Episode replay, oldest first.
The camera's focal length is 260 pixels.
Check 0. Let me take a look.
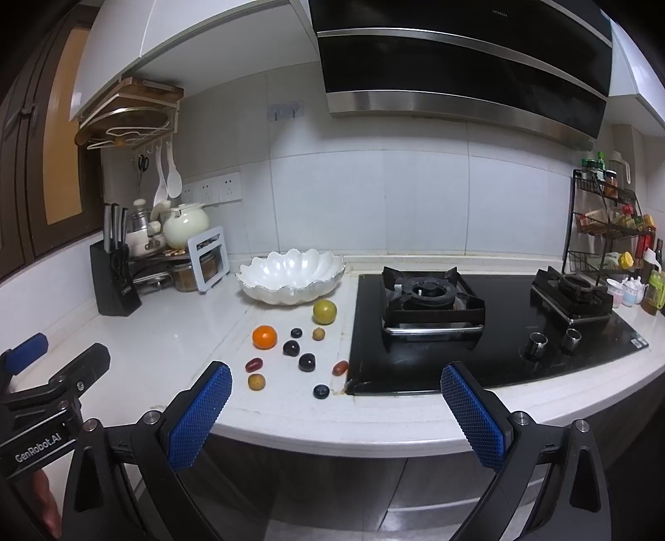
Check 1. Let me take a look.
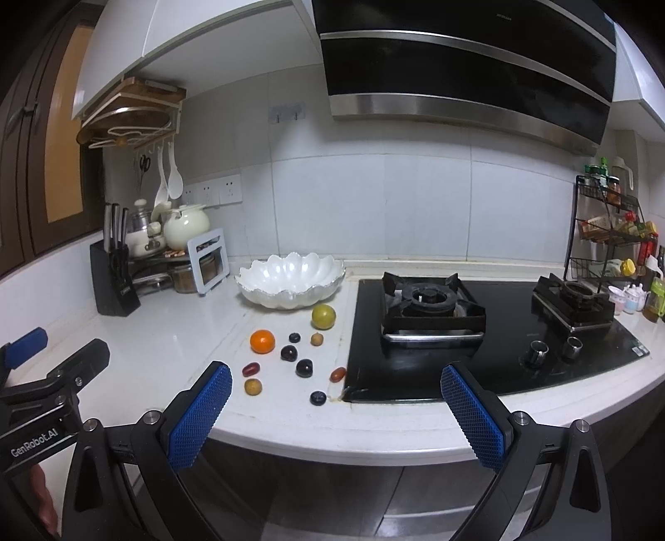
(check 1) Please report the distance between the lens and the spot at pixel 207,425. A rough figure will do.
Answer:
Its depth is about 0.08 metres.
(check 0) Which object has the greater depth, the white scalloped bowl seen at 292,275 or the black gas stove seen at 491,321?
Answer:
The white scalloped bowl lies farther out.
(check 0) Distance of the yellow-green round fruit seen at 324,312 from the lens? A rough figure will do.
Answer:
About 0.49 metres from the camera.
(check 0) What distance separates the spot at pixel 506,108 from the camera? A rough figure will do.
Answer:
It's 0.43 metres away.
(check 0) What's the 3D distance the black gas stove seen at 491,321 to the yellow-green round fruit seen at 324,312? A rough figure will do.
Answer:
Estimated: 0.35 metres.
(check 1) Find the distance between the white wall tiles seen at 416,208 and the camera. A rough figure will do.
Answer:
Roughly 0.69 metres.
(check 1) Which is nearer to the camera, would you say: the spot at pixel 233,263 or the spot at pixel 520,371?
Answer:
The spot at pixel 520,371 is closer.
